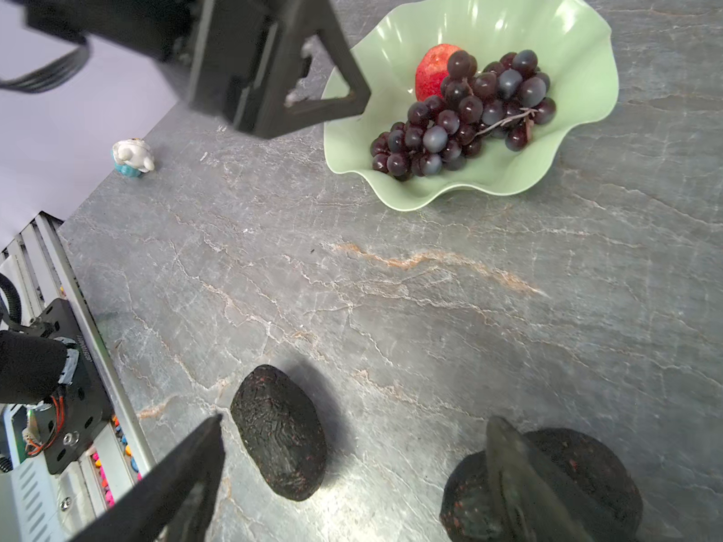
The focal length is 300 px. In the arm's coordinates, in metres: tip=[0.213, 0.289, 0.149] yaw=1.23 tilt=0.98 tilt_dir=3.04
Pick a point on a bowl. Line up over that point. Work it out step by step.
Bowl: at (561, 29)
Where the gripper would land: (416, 430)
Error right in the picture ≈ 0.150 m
Error up in the picture ≈ 0.264 m
Picture right, in the arm's axes = (cos(yaw), sin(yaw)) = (cos(1.23), sin(1.23)) = (0.334, 0.942)
Picture up, in the arm's axes = (-sin(yaw), cos(yaw)) = (-0.942, 0.334)
Move = error right × picture right + error up × picture up = 0.150 × (0.334, 0.942) + 0.264 × (-0.942, 0.334) = (-0.199, 0.229) m
Goal = tip + move = (0.213, 0.289) + (-0.199, 0.229) = (0.014, 0.518) m
Length of the move = √((-0.199)² + 0.229²) = 0.303 m
Lined up before the move (within 0.02 m)? 0.303 ≥ 0.02, so no
